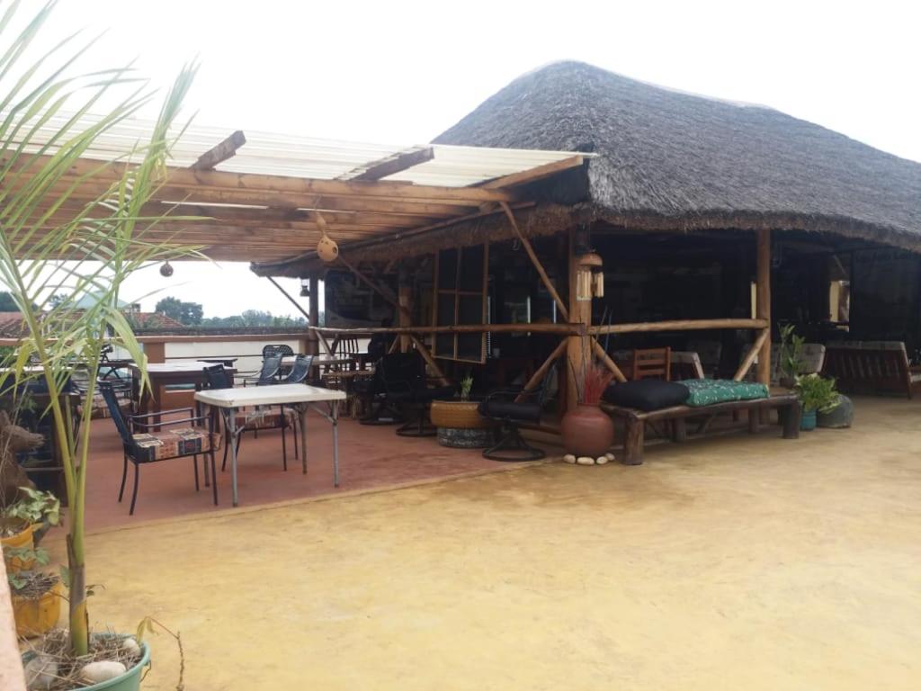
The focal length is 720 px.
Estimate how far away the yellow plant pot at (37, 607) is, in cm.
275.4
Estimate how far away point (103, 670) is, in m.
1.90
